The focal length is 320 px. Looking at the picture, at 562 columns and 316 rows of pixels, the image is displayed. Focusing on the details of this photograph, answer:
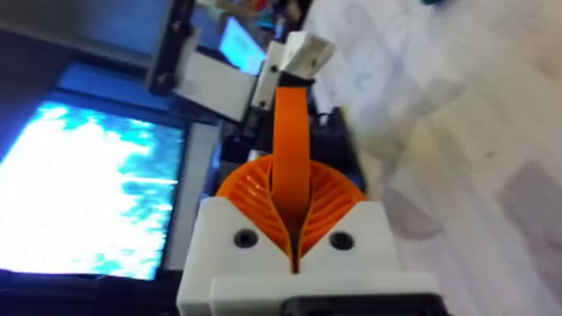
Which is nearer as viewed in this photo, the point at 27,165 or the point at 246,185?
the point at 246,185

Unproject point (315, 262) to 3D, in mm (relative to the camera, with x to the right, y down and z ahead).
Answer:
(10, 36, 106)

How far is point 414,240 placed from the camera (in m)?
0.354

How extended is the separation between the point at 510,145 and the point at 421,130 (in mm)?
116

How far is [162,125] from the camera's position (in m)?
3.605

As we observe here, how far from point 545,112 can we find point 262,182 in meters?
0.238

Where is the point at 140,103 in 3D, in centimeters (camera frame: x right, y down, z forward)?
(-161.0, -56.1, 357.1)

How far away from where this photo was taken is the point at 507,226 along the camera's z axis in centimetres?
25.8

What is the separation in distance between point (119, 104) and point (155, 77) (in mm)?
3585

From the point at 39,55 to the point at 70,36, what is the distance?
417 millimetres

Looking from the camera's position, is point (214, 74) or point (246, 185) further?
point (214, 74)

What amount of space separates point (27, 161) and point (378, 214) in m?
3.629

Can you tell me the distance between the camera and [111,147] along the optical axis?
326.2 cm

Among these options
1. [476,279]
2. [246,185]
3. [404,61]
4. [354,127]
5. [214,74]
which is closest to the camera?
[246,185]

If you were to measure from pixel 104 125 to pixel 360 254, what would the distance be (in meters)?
3.723

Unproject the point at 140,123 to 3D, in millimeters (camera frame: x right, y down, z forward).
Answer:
(-1560, -326, 3461)

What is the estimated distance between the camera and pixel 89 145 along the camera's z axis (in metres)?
3.175

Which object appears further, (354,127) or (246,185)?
(354,127)

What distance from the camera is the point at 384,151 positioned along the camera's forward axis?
0.443m

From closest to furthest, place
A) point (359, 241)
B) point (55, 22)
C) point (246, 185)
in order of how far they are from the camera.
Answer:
point (359, 241) < point (246, 185) < point (55, 22)

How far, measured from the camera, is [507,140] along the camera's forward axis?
272 mm

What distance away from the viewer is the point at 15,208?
2741mm

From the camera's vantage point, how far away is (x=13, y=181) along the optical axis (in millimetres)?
2794
